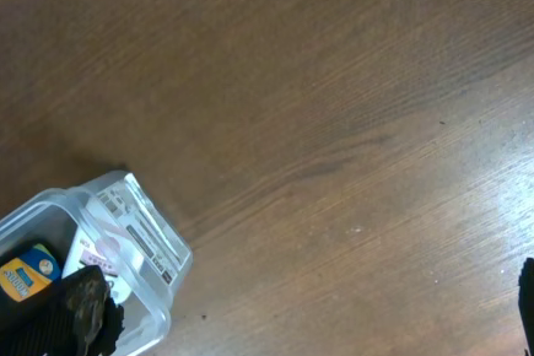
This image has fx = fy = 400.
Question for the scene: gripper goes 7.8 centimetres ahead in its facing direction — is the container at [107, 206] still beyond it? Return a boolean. true
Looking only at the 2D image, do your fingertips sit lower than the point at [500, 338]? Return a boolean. false
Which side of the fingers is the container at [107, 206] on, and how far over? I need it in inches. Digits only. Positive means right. -6
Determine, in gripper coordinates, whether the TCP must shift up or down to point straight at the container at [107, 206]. down
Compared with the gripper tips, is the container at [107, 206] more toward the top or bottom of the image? top
